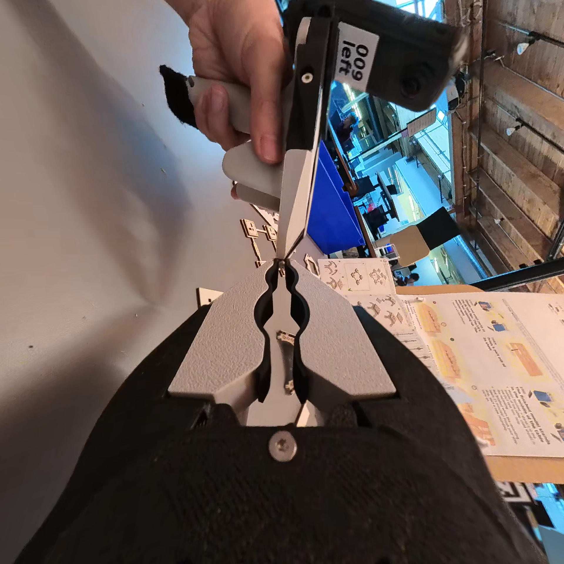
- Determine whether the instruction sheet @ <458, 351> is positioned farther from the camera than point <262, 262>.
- yes
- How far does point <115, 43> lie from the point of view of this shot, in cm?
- roughly 22.0 centimeters
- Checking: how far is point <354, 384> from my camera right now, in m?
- roughly 0.066 meters
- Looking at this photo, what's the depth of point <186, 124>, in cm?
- roughly 27.5 centimeters
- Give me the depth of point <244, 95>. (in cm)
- roughly 16.6 centimeters
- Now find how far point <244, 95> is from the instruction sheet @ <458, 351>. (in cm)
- roughly 51.0 centimeters
